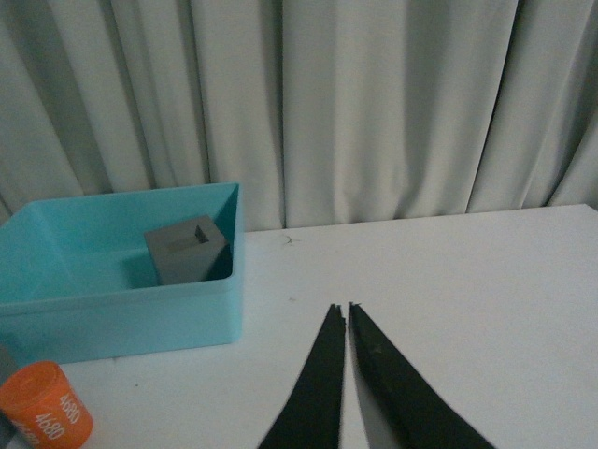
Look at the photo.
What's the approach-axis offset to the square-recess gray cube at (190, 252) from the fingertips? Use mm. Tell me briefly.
301 mm more.

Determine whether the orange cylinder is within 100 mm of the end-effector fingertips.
No.

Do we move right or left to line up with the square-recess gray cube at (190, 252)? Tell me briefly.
From what I can see, left.

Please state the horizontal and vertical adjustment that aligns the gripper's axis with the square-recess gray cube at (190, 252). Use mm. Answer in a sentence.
The gripper should go 142 mm left and 181 mm down.

